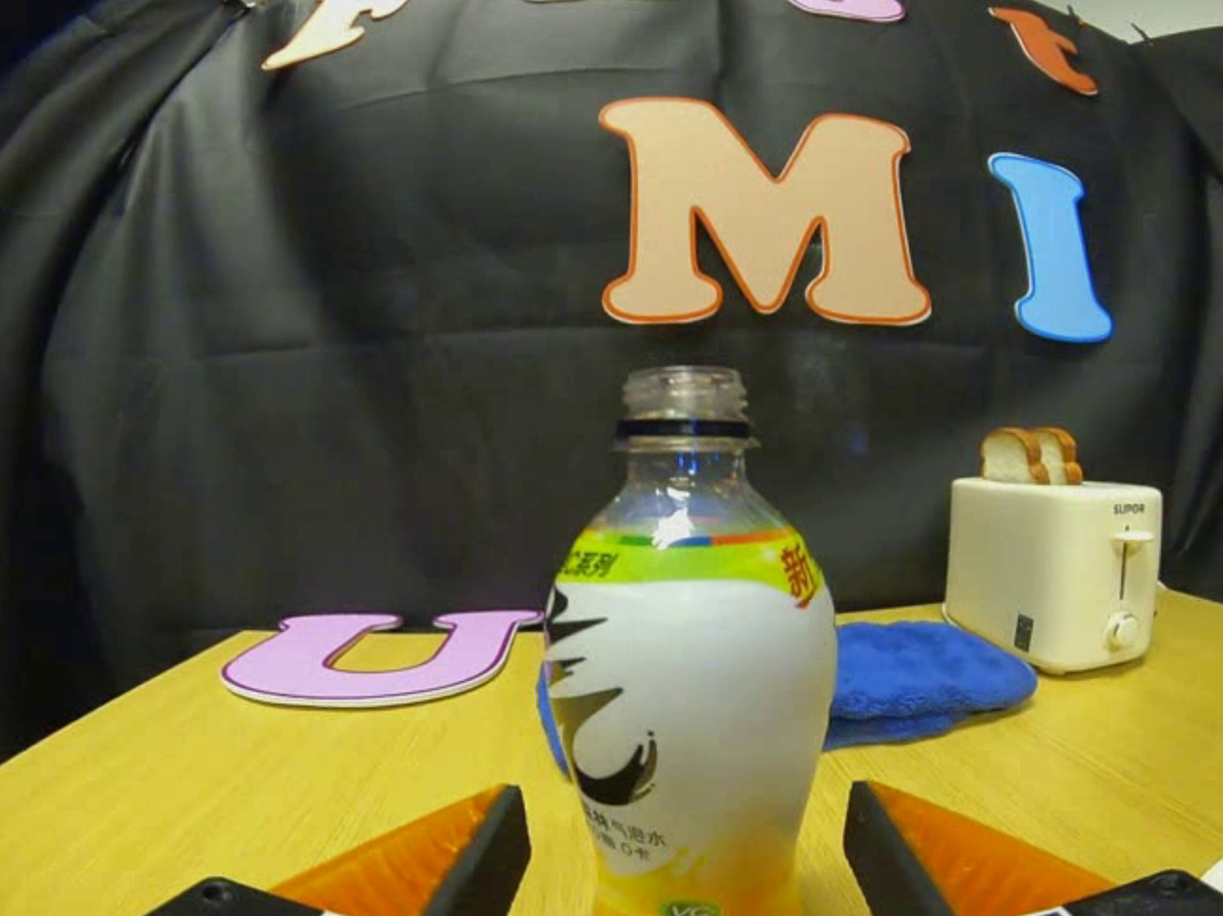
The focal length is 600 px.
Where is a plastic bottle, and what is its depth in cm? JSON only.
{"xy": [693, 625], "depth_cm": 10.0}
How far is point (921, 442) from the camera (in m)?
0.632
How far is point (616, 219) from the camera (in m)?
0.574
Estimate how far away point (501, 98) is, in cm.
52.2
